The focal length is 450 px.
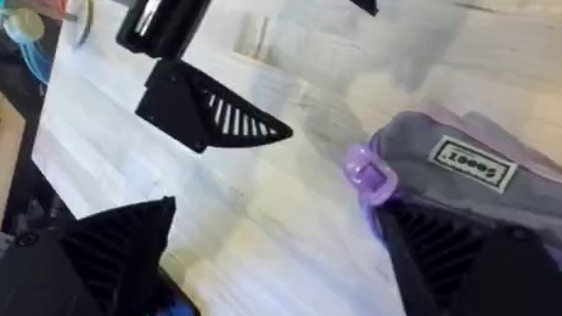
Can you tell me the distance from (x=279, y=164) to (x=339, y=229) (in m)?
0.095

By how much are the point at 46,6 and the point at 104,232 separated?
31.06 inches

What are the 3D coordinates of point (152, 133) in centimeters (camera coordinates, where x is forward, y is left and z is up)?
(61.3, 17.8, 3.4)

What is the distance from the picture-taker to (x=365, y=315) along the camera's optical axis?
14.32 inches

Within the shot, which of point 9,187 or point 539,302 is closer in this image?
point 539,302

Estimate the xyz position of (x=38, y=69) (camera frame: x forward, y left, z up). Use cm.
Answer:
(114.5, 63.0, 22.9)

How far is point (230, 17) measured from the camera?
519 mm

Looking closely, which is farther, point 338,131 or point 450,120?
point 338,131

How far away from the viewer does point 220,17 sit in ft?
1.745

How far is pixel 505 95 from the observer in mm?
307

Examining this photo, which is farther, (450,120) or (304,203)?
(304,203)

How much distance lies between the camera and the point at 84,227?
148 millimetres

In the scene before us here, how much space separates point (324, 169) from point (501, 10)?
185 millimetres

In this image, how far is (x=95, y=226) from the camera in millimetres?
150

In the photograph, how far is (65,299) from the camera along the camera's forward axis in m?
0.114

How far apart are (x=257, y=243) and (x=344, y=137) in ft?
0.482

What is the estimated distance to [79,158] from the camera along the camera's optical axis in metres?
0.770

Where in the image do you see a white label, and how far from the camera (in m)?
(475, 164), 0.268 m
